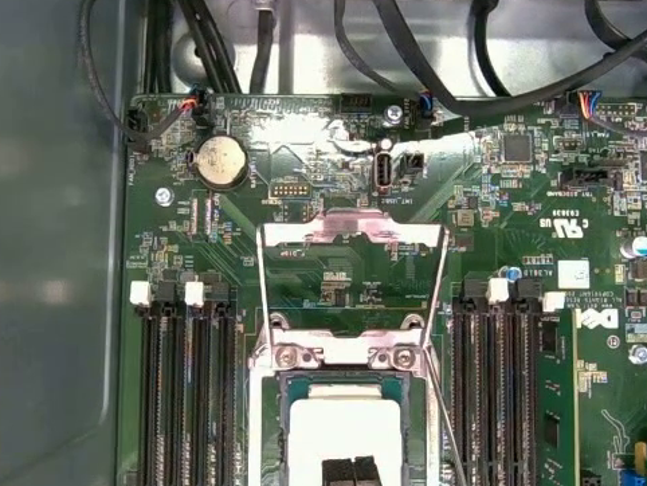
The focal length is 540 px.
Query: I'd like the distance from the camera to the seated cpu near 345,423.
Result: ~20.1 centimeters
Query: How far does pixel 385,385 lie from the point of view of this shot?
Result: ~20.6 centimeters
Query: Work out how much farther pixel 623,254 lies from the camera than pixel 572,359 does.
Result: ~3.7 centimeters
Query: Tell me how far into the scene pixel 526,297 sits, measured from the camera.
Result: ~20.0 centimeters
